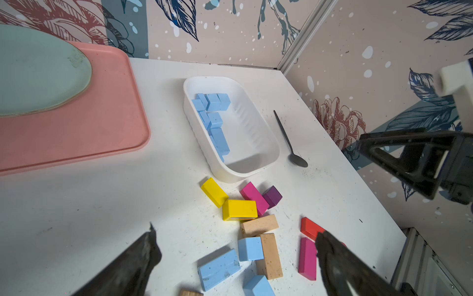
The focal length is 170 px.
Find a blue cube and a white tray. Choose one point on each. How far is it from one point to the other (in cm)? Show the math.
Blue cube: at (250, 247), depth ≈ 26.5 cm
White tray: at (250, 137), depth ≈ 43.5 cm
Difference in the image plane ≈ 17.2 cm
Depth difference = 43.5 − 26.5 = 17.0 cm
Distance = √(difference in the image plane² + depth difference²) = √(17.2² + 17.0²) = 24.2 cm
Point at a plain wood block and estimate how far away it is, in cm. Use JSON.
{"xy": [268, 266], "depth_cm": 26.3}
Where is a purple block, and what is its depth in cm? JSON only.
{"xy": [271, 195], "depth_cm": 33.8}
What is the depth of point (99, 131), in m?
0.288
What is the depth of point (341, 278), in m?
0.077
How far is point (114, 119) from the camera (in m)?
0.311
